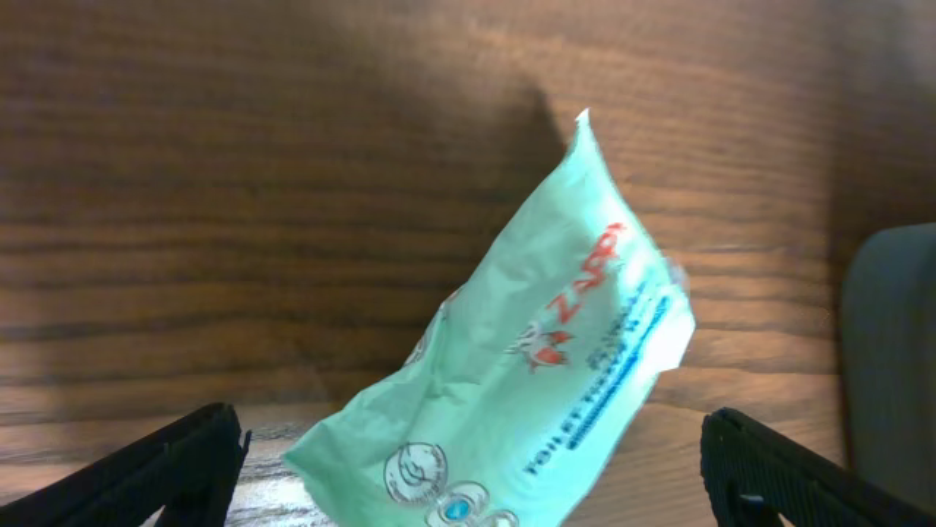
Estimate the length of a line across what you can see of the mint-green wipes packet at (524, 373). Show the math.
Real span ≈ 6.0 cm
Opposite edges: (443, 302), (612, 449)
Span in the image = √((612 - 443)² + (449 - 302)²) = 224 px
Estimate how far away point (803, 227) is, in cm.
20.2
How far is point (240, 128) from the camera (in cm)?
12.9
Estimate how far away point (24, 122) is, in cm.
11.3
